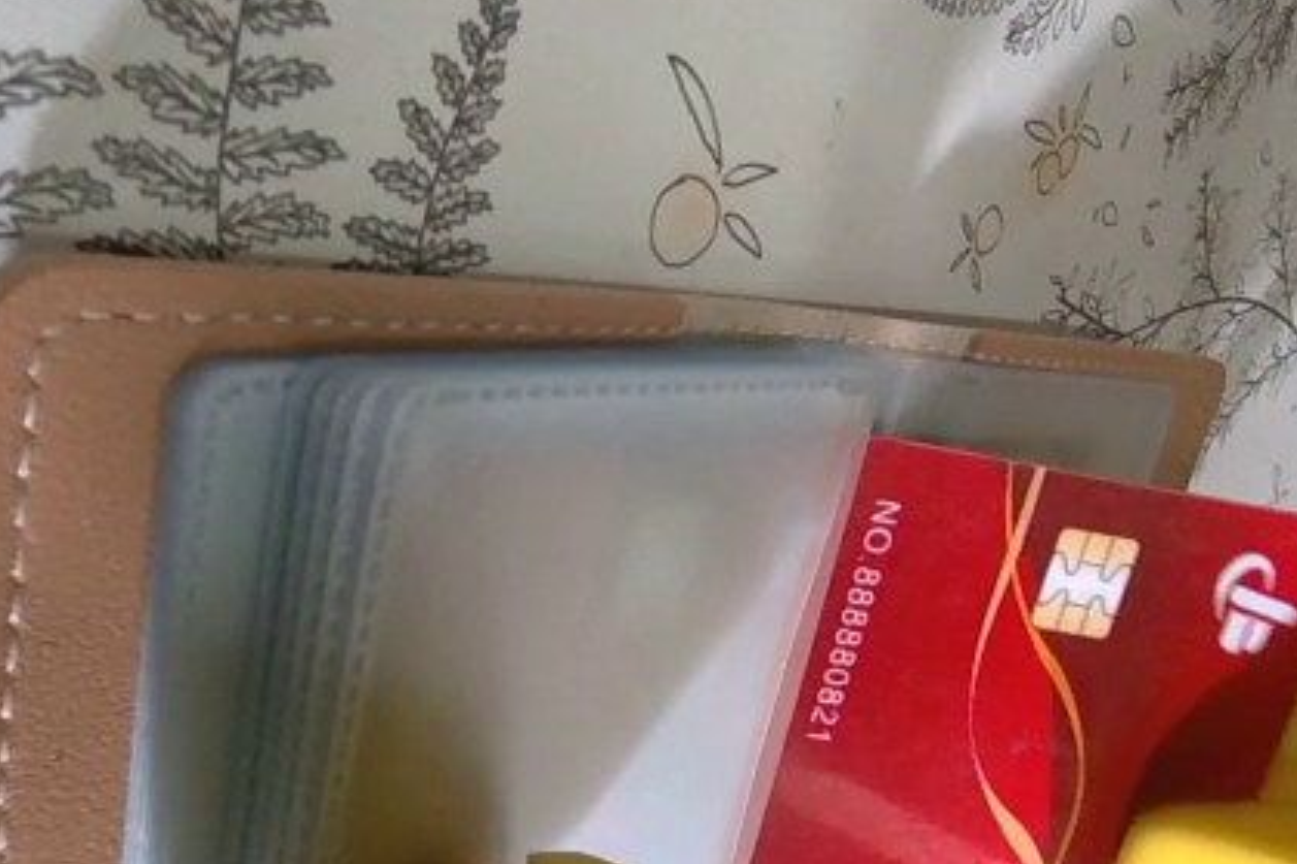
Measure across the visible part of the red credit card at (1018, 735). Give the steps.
True size ≈ 3.9 cm
Opposite edges: (810, 651), (1180, 801)
Size in the image = √((1180 - 810)² + (801 - 651)²) = 399 px
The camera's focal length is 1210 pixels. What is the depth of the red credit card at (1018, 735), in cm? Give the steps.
Depth = focal length × true size / size in the image = 1210 × 3.9 / 399 = 11.8 cm
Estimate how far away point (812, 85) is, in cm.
10.7
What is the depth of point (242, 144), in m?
0.074
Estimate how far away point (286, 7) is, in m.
0.072
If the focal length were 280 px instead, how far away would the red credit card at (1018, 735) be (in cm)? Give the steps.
Depth = focal length × true size / size in the image = 280 × 3.9 / 399 = 2.7 cm
